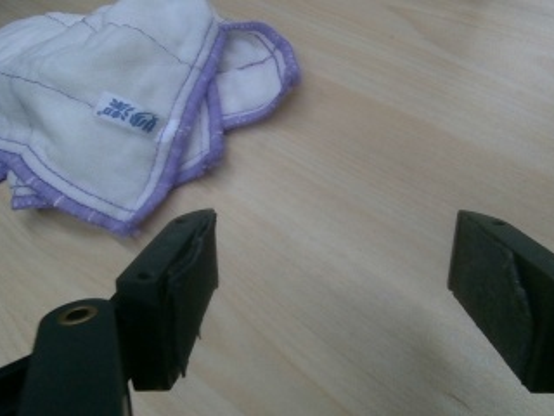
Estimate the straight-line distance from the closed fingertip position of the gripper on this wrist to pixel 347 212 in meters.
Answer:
0.041

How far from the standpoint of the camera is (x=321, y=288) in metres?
0.136

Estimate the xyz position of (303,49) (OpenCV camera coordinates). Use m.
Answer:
(0.015, -0.088, 0.207)

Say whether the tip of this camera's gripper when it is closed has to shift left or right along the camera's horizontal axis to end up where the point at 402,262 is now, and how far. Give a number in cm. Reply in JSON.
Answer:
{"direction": "right", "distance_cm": 3.1}

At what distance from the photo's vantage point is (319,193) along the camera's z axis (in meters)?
0.157

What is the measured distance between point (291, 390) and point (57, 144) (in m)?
0.137

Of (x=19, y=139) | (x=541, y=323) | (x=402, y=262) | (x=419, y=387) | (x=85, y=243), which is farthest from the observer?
(x=19, y=139)

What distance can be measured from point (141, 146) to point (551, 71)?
0.191m

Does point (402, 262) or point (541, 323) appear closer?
point (541, 323)

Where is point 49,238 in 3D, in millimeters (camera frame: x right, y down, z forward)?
(-99, 13, 170)

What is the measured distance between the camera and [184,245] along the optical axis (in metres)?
0.080

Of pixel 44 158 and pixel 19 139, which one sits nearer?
pixel 44 158

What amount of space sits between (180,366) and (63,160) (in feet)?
0.416

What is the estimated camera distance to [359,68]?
0.192 meters

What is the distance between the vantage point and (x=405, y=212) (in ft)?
0.478

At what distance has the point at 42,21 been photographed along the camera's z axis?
216 millimetres

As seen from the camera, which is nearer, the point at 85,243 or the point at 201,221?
the point at 201,221

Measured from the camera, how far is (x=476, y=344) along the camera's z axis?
0.383 feet

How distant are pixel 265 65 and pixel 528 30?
0.450 ft

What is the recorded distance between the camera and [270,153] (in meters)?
0.173

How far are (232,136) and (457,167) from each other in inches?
4.03

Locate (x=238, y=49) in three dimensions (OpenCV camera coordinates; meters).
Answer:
(-0.020, -0.084, 0.202)

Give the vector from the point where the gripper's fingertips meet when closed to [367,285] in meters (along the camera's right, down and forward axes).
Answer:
(0.017, 0.021, 0.022)

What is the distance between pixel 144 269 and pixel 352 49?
0.175 metres

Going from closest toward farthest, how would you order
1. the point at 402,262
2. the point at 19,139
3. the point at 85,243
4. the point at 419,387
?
the point at 419,387, the point at 402,262, the point at 85,243, the point at 19,139

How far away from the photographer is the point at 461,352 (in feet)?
0.382

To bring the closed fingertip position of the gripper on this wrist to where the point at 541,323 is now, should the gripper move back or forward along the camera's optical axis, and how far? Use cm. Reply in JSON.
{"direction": "back", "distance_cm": 4.8}
